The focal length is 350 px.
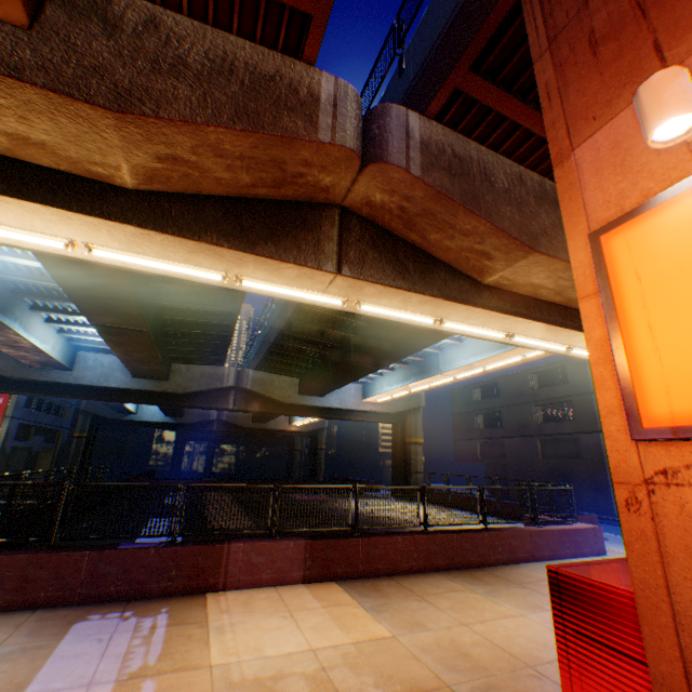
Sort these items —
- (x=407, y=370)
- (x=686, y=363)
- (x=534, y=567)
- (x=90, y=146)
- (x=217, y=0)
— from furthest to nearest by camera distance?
(x=407, y=370)
(x=534, y=567)
(x=217, y=0)
(x=90, y=146)
(x=686, y=363)

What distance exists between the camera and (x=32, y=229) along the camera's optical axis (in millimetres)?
5520

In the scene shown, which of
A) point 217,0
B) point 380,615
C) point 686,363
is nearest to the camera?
point 686,363

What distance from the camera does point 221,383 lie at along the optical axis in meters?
24.8

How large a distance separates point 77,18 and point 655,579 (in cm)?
817

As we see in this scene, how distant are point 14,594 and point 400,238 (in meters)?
10.2

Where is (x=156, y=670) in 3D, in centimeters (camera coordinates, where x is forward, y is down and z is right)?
(481, 452, -264)

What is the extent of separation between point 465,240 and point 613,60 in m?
3.82

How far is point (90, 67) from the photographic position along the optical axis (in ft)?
14.0

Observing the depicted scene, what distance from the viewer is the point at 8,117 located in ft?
14.3

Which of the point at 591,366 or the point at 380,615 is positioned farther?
the point at 380,615

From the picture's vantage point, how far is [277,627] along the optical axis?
616 centimetres

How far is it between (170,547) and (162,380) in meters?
18.5

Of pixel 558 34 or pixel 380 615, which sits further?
pixel 380 615

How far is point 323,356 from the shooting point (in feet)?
71.9

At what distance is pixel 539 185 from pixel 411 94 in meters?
3.30

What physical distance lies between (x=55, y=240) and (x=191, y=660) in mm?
6906

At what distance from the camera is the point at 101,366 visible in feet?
73.2

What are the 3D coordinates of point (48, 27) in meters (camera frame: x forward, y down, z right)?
(4.21, -3.87, -3.62)

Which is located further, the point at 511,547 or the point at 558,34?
the point at 511,547

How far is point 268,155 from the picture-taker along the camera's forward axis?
538 centimetres

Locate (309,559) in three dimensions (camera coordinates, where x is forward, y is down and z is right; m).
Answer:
(8.62, 5.32, -0.90)

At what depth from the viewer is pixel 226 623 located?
20.5 ft
